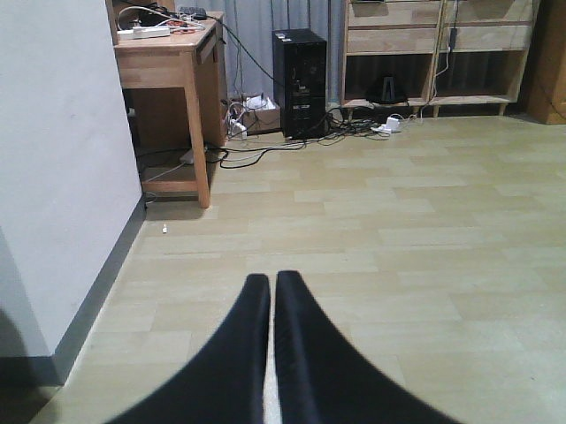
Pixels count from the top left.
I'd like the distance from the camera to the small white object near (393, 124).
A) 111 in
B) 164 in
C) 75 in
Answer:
A
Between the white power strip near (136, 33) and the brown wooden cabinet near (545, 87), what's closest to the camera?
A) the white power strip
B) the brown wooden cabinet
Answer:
A
